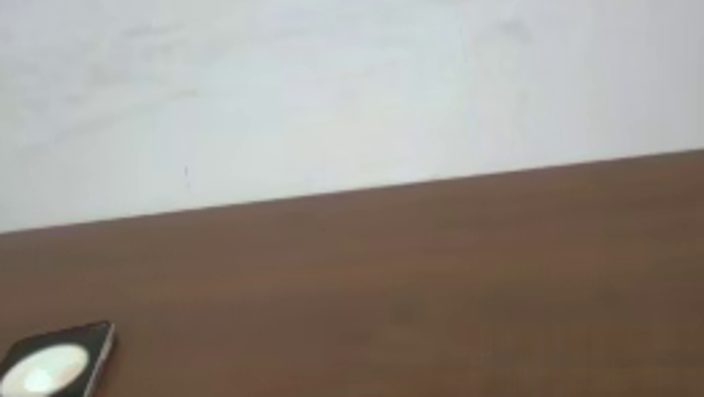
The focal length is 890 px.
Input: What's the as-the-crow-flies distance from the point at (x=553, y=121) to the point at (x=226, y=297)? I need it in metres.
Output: Approx. 0.253 metres
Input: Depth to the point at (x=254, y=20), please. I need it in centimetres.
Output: Approx. 64.6 centimetres
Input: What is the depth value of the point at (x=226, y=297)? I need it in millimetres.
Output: Approx. 566 millimetres
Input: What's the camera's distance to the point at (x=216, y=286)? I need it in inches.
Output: Approx. 23.1 inches
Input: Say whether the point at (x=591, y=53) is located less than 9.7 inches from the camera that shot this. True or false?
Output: False
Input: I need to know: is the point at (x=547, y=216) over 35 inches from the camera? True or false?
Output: False
